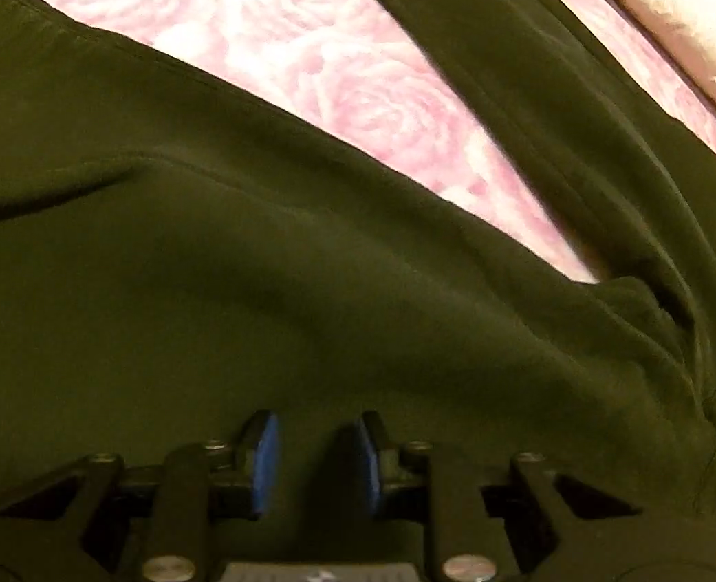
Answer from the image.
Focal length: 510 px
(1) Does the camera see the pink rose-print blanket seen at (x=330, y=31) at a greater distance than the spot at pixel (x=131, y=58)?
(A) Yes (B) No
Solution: A
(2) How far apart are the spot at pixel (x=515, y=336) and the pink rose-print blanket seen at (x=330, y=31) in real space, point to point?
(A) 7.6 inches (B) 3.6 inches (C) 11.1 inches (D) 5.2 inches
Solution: A
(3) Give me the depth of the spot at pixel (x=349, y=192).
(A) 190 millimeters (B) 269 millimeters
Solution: A
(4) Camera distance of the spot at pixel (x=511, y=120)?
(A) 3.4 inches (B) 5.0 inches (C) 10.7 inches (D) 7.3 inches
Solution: C
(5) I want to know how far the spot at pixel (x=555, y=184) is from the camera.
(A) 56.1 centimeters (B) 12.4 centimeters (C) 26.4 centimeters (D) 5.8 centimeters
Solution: C
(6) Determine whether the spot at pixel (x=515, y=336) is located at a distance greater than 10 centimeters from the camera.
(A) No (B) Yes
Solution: B
